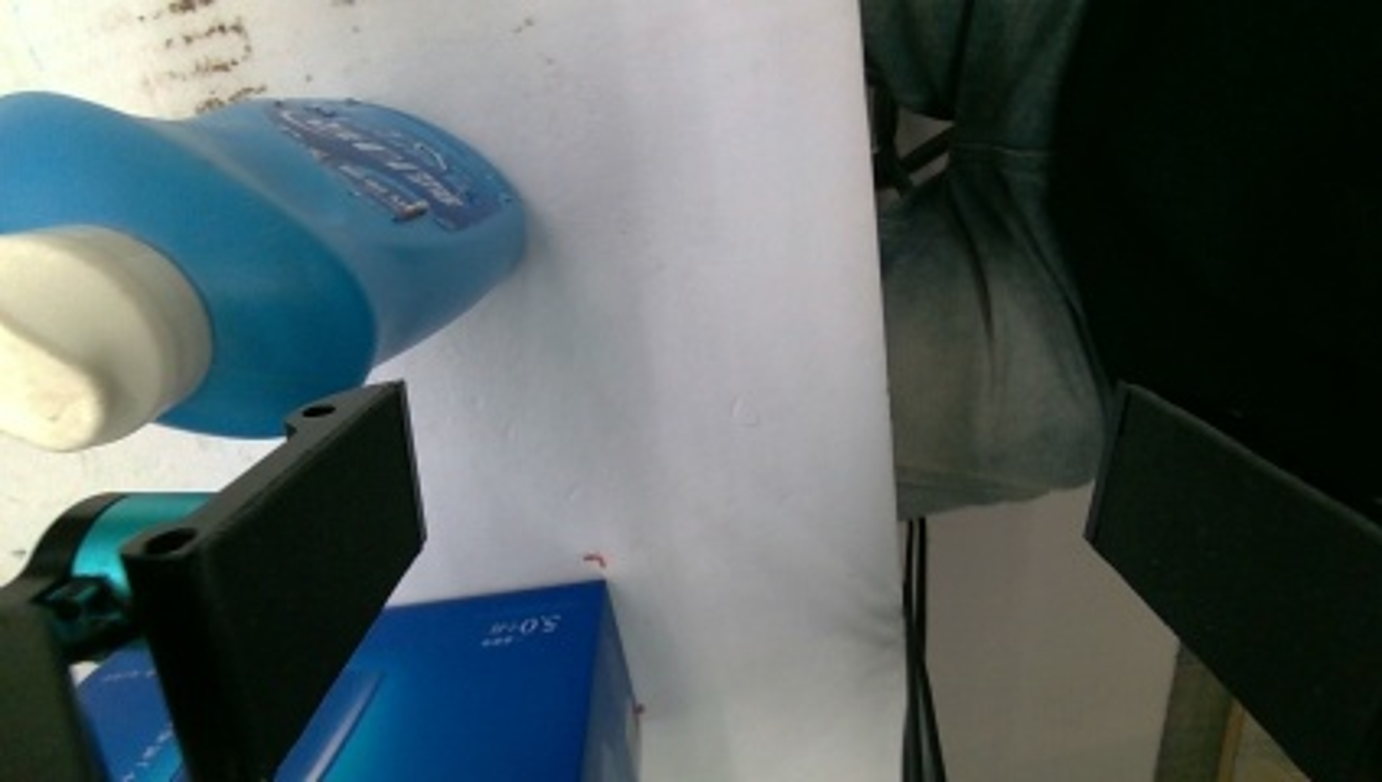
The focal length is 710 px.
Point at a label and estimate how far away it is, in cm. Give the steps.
Location: (405, 174)
Opposite edges: (275, 122), (489, 210)
Size in pixels = sqrt((489 - 275)^2 + (210 - 122)^2) = 231 px
Physical size ≈ 6.8 cm
Depth = focal length * physical size / size in pixels = 710 * 6.8 / 231 = 20.9 cm
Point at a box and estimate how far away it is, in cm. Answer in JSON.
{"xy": [480, 692], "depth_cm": 28.5}
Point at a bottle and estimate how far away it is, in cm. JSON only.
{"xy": [252, 242], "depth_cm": 12.3}
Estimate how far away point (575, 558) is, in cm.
34.3
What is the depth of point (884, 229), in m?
0.442
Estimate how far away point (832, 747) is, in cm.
39.3
